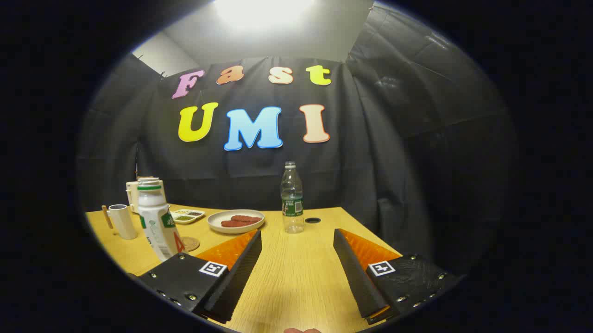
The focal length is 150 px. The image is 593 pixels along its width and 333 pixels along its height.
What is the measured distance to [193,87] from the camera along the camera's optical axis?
2.627 feet

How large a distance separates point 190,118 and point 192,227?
2.833ft

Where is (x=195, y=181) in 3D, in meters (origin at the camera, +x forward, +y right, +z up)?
(0.773, -0.643, -0.066)

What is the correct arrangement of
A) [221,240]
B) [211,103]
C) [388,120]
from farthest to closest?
[211,103] → [388,120] → [221,240]

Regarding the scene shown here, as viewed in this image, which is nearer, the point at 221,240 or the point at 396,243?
the point at 221,240

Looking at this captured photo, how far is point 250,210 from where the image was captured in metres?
0.536

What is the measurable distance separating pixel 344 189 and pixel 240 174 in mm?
594

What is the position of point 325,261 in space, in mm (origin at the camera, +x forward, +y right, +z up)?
(245, 50, -199)

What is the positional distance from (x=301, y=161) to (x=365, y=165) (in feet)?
1.200

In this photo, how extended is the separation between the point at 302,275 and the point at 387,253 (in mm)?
187

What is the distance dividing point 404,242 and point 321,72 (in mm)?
1366

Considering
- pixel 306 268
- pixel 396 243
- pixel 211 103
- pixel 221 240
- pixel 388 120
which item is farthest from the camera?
pixel 211 103

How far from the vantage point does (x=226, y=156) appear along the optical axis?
0.798m

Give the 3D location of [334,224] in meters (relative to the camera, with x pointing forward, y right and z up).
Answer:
(0.457, 0.111, -0.191)

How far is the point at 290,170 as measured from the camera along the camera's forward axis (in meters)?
0.402

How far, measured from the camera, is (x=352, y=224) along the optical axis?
1.437 feet

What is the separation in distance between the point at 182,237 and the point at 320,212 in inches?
20.67

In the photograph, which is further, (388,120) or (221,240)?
(388,120)

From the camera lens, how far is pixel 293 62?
870 millimetres

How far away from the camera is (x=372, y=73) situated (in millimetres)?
705

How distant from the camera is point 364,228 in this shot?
39.5 cm

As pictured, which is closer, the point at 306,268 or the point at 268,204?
the point at 306,268

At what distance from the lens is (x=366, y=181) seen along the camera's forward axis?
791 millimetres
